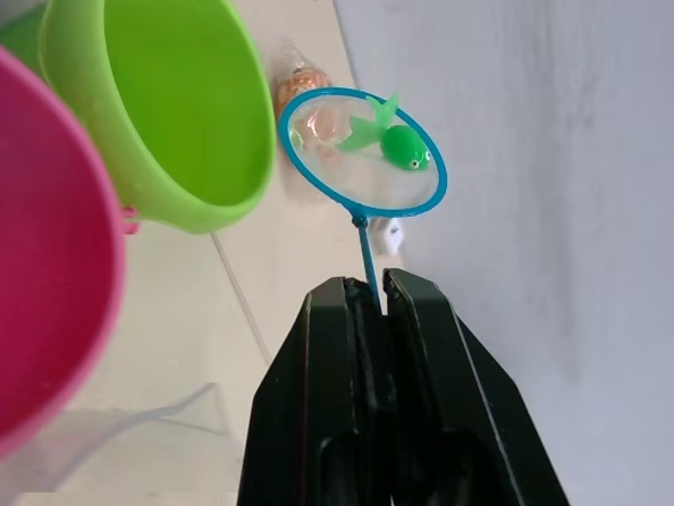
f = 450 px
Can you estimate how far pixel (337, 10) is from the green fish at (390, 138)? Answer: It's about 18.0 in.
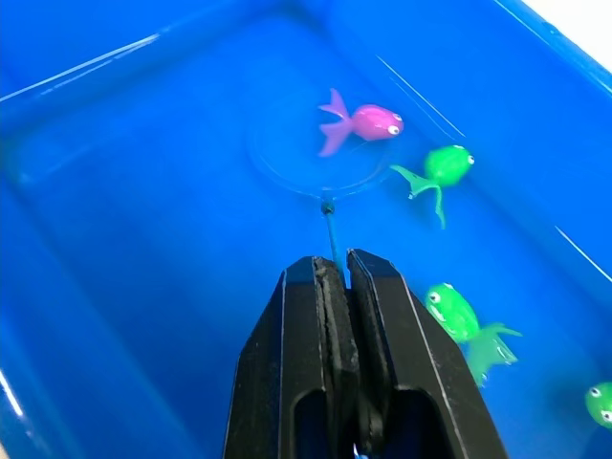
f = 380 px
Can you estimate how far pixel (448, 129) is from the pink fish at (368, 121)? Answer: It's about 1.7 in.
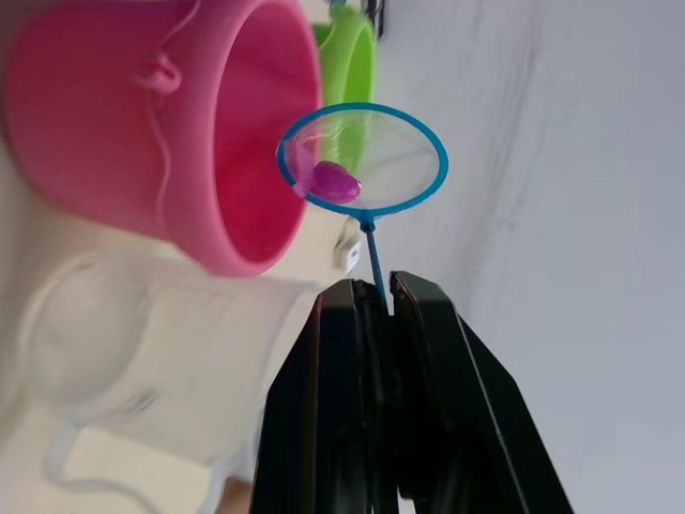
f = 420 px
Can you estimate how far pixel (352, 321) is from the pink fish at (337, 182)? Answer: It's about 4.0 in.
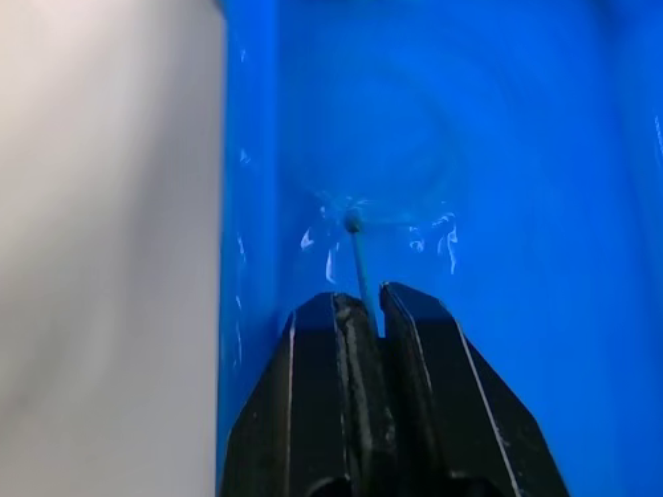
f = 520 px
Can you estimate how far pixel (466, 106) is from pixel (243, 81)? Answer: It's about 4.2 in.
